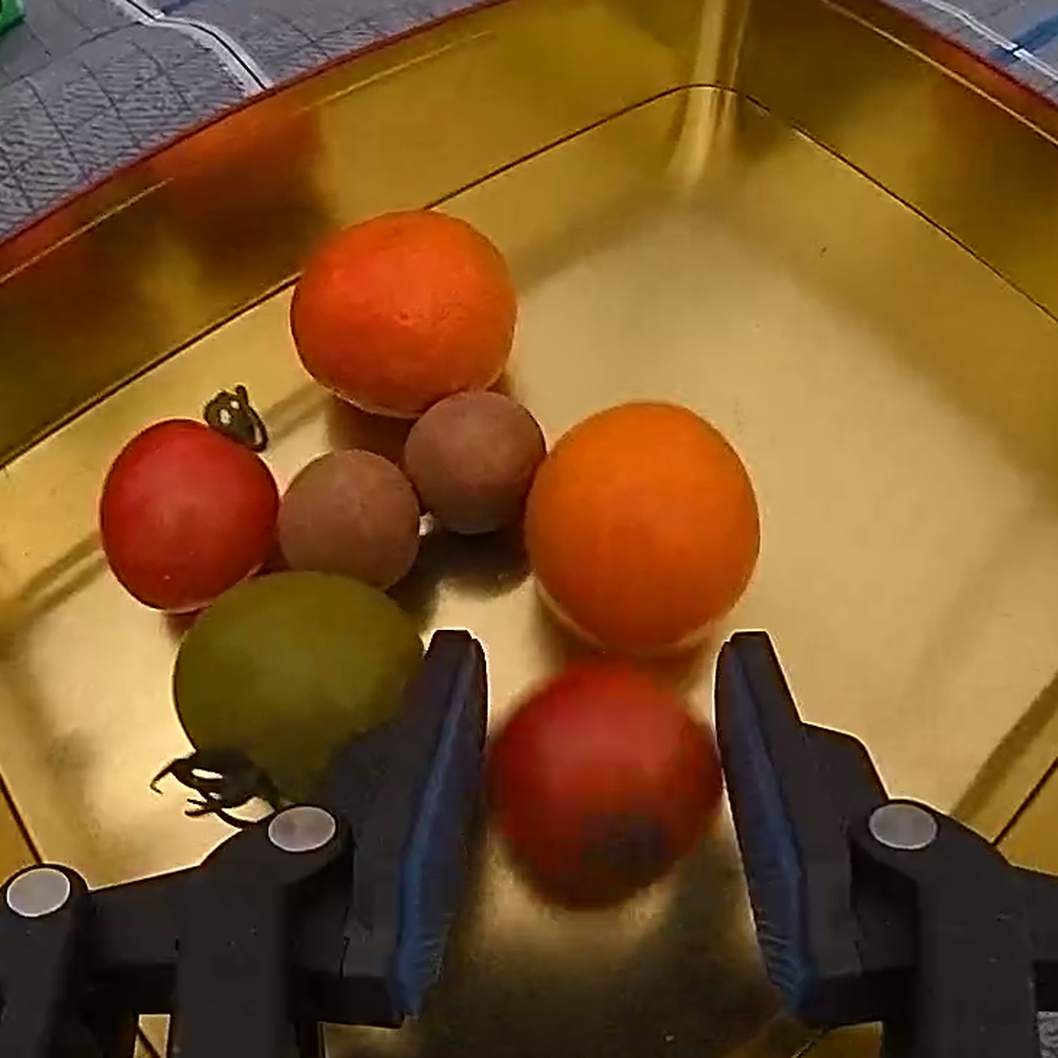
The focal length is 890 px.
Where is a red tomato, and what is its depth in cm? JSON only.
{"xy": [601, 777], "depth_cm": 9.8}
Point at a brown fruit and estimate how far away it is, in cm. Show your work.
Position in the image: (472, 456)
Endpoints: (422, 500), (534, 420)
Size in pixels = √((534 − 422)² + (500 − 420)²) = 138 px
True size ≈ 2.2 cm
Distance = focal length × true size / size in pixels = 890 × 2.2 / 138 = 14.2 cm
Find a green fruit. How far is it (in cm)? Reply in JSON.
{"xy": [302, 659], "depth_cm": 10.7}
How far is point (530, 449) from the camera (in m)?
0.14
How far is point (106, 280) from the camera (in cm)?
14.8
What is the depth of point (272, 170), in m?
0.16
